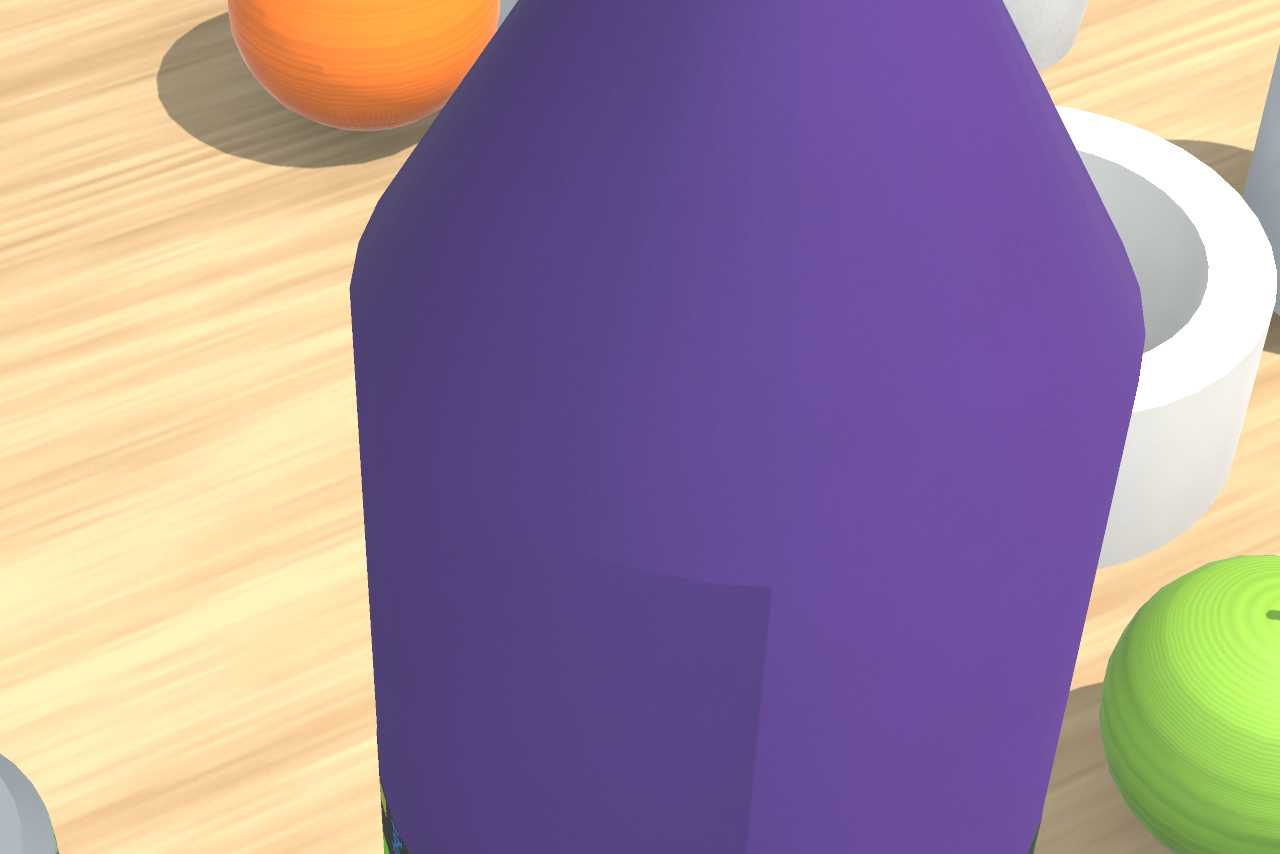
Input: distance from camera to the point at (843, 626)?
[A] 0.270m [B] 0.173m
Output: [A] 0.270m
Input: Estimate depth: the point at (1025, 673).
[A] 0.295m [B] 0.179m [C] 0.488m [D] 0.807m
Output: [A] 0.295m
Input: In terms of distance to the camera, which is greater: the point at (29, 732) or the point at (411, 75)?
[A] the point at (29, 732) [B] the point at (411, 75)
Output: [B] the point at (411, 75)
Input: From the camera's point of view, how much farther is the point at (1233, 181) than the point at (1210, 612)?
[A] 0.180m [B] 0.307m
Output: [A] 0.180m
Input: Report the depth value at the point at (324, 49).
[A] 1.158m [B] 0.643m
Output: [B] 0.643m
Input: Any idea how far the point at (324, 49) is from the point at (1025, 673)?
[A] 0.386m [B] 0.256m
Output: [A] 0.386m
